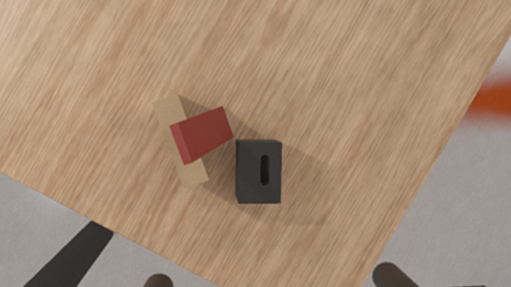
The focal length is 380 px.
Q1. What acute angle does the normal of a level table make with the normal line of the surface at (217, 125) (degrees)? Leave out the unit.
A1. 64

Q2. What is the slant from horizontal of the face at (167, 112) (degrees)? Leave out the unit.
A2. 0

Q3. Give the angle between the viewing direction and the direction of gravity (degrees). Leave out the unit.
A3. 9

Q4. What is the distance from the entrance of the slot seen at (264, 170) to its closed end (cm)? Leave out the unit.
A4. 2

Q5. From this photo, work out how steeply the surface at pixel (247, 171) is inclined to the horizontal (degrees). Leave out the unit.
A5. 0

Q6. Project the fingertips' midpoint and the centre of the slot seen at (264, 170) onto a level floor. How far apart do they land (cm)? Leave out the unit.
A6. 5

